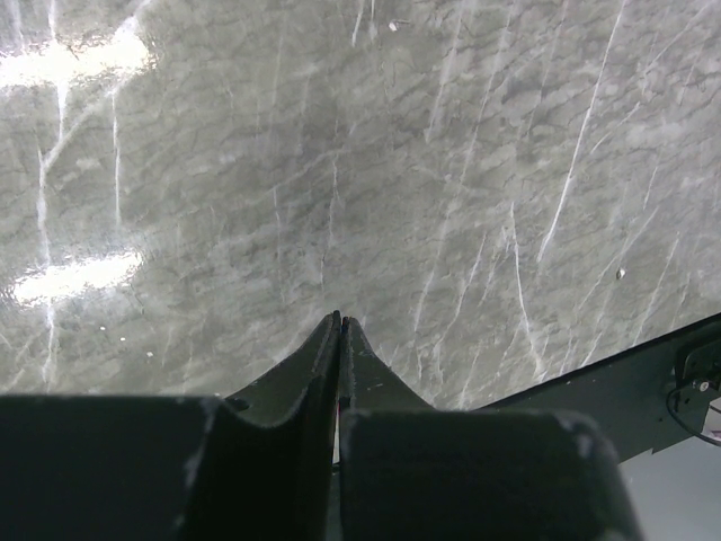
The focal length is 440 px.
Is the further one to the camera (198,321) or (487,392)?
(487,392)

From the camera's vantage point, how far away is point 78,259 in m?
0.205

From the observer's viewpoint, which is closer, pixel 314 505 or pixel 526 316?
pixel 314 505

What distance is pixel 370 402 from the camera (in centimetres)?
7.8

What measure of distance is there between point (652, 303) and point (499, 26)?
0.838 ft

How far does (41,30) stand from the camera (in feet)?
0.572

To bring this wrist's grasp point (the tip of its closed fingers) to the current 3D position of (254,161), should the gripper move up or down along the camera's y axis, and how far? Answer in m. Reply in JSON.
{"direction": "up", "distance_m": 0.073}

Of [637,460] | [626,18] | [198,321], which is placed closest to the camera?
[198,321]

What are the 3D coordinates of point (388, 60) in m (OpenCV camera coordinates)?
(0.015, -0.108, 0.223)

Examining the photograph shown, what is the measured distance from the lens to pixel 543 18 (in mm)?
243

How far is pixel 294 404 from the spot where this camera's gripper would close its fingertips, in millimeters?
75

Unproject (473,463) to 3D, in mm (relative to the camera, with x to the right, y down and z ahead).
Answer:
(8, 13, 31)

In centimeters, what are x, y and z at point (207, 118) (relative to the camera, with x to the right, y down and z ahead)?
(-7.0, -7.2, 20.4)

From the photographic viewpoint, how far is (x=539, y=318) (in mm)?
316

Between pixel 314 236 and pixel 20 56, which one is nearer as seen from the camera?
pixel 20 56

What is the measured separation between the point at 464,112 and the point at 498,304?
0.129m

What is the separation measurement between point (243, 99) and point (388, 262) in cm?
11.7

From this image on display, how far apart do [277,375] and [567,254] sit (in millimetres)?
270

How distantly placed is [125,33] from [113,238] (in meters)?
0.090

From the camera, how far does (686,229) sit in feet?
1.109

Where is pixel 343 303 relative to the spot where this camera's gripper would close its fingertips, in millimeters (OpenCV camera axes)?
(-3, 0, 110)

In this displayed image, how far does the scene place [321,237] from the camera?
24.2cm

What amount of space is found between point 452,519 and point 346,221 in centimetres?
22.0

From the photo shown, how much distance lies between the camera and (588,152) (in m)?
0.283

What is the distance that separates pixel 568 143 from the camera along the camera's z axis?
276mm

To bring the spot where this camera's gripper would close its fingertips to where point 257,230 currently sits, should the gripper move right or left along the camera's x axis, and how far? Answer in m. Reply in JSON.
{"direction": "left", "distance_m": 0.047}

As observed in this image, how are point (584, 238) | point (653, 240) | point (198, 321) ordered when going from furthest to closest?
point (653, 240) → point (584, 238) → point (198, 321)
